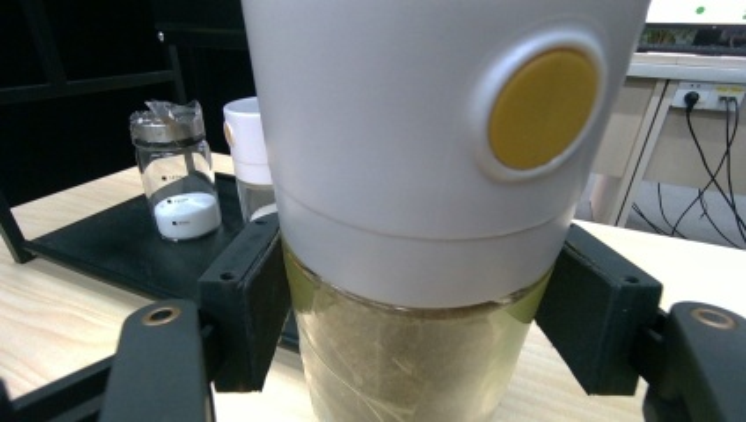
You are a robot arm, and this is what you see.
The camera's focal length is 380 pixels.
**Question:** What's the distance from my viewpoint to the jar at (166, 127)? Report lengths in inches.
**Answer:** Close to 11.8 in.

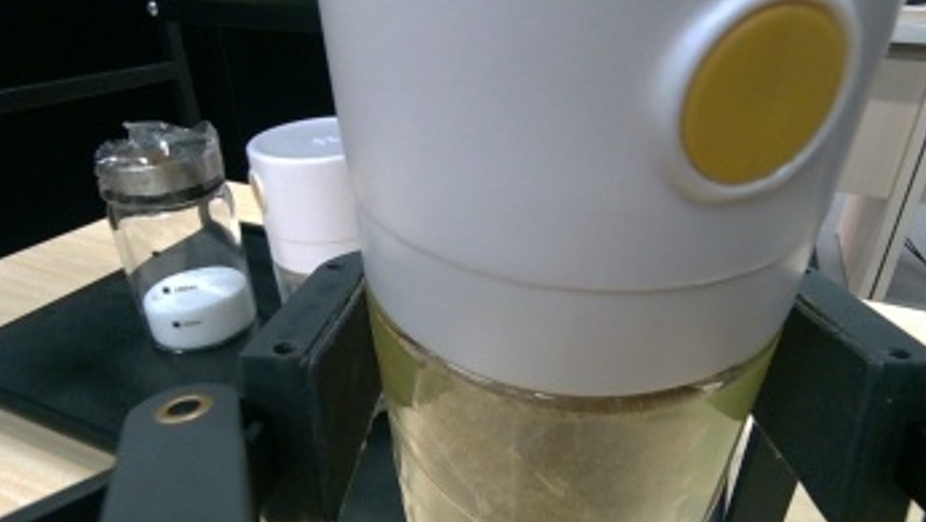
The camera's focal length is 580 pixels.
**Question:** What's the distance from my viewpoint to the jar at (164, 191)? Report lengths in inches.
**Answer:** Close to 10.8 in.

